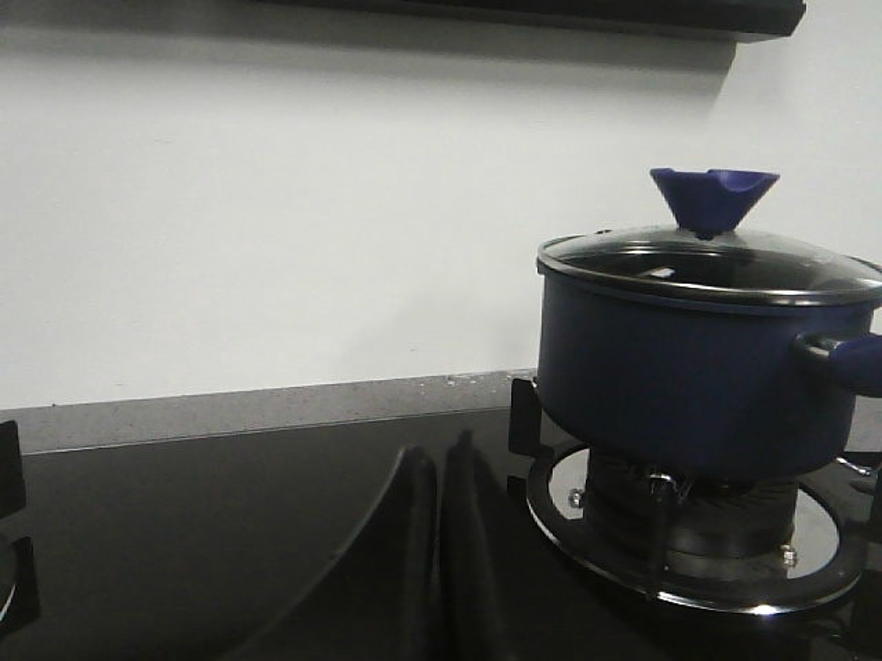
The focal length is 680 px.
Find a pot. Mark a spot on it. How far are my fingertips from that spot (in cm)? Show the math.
Where the fingertips would meet: pixel (439, 496), depth ≈ 11.6 cm
Pot: pixel (709, 350), depth ≈ 29.1 cm
Ahead = object depth - fingertip depth = 29.1 - 11.6 = 17.5 cm
Right of the fingertips ≈ 11.4 cm
Down from the fingertips ≈ -1.3 cm
Straight-line distance = √(ahead² + right² + down²) = √(17.5² + 11.4² + (-1.3)²) = 20.9 cm
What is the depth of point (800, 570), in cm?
32.4
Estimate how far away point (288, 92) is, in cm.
52.4
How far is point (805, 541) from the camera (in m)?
0.348
